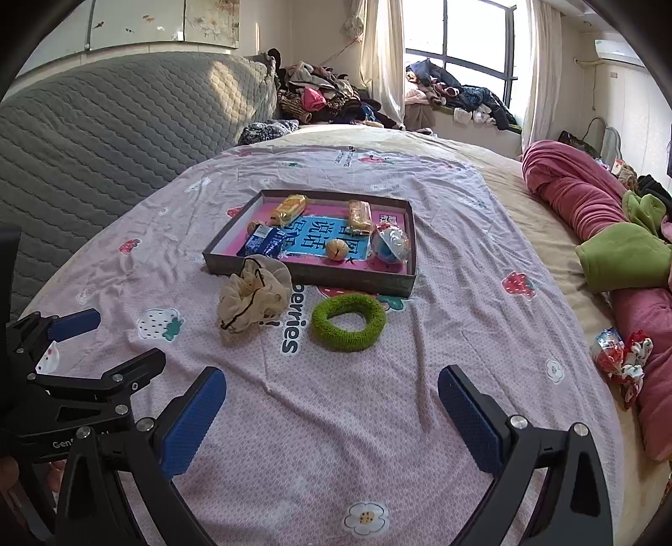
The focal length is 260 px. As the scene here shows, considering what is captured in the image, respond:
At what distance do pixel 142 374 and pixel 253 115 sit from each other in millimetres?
1538

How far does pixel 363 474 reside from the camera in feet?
0.540

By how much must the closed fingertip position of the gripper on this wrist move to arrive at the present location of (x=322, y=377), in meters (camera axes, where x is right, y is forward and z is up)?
(-0.012, 0.102, -0.042)

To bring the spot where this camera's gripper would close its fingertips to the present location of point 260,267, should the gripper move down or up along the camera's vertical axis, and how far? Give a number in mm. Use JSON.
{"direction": "up", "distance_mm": 67}

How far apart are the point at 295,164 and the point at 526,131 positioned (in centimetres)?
276.4

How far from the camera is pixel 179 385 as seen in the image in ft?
0.714

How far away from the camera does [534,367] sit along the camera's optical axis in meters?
0.223

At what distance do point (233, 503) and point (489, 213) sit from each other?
2.185 ft

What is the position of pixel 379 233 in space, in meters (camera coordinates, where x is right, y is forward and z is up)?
(0.062, 0.340, 0.081)

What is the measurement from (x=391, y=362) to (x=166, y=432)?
0.213m

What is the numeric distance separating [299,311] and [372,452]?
17.9 centimetres

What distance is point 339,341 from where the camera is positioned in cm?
24.7

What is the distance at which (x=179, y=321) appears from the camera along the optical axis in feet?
0.922

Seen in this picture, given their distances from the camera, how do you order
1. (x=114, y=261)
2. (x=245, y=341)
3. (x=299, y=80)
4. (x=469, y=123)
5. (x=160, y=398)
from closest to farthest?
(x=160, y=398) < (x=245, y=341) < (x=114, y=261) < (x=299, y=80) < (x=469, y=123)

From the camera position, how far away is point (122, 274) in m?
0.341

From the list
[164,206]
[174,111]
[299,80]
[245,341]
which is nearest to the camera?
[245,341]

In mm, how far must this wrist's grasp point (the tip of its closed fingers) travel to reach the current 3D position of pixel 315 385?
108

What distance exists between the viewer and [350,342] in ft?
0.806

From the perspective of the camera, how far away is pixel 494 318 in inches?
11.03

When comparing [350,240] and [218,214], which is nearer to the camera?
[350,240]

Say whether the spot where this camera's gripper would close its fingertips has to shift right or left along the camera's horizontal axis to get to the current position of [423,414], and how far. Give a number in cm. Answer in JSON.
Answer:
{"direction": "right", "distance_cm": 7.8}

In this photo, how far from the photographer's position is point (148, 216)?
48.9 centimetres

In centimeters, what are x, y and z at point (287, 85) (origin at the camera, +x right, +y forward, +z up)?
(-34.7, 145.0, 156.7)

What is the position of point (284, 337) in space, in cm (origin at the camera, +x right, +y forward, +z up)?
(-5.3, 27.1, -4.7)

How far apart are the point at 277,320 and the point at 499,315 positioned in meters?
0.280

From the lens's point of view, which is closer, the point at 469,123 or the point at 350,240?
the point at 350,240

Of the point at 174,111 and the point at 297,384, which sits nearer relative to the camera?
the point at 297,384
